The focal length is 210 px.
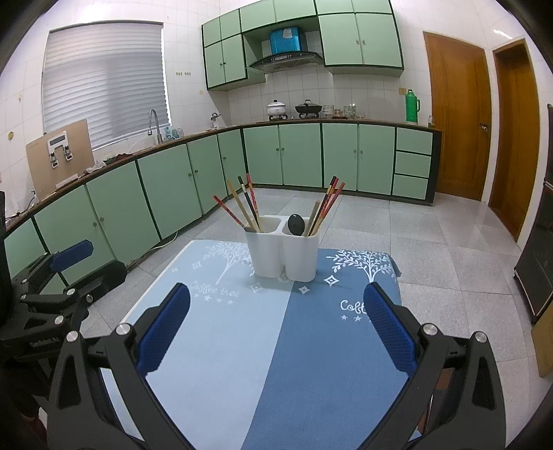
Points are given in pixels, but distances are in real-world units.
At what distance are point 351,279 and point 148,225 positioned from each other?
60.38 inches

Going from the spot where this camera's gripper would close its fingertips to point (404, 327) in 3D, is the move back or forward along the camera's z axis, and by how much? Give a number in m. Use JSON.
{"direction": "back", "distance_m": 0.065}

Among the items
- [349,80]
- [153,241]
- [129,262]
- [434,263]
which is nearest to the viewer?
[434,263]

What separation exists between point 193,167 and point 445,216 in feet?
7.903

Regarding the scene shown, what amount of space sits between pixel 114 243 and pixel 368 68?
268.9cm

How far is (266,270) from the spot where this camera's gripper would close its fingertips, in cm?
34.3

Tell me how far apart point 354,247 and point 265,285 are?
1.070 metres

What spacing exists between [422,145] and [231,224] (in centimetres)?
192.3

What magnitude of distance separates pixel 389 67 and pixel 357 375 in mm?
2266

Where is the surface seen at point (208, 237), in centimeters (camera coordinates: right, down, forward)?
(-55.2, 9.3, 166.2)

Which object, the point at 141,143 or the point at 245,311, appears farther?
the point at 141,143

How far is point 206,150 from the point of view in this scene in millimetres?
1847

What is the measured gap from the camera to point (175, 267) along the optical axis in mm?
531

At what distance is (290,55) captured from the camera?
5.539 ft

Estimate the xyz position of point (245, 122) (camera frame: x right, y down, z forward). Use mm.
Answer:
(-446, -1497, 2782)

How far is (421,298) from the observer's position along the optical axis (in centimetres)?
90.1

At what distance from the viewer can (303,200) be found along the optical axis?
2.140 m

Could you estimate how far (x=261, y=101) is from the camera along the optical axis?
2.533 metres

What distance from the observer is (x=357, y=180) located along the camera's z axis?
2016 mm

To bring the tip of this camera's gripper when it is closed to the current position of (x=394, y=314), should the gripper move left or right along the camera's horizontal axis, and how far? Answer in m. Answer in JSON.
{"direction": "right", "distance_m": 0.049}

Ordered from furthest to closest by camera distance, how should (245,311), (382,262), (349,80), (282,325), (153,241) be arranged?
(349,80)
(153,241)
(382,262)
(245,311)
(282,325)

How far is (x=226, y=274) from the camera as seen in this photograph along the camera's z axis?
49.7cm

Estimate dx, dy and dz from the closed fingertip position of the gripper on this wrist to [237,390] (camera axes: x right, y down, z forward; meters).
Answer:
(-0.062, 0.216, 0.121)

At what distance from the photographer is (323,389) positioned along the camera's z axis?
0.241 metres

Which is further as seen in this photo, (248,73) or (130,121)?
(248,73)

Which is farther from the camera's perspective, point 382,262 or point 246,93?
point 246,93

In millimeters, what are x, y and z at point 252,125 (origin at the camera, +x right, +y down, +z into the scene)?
(-280, -1137, 2205)
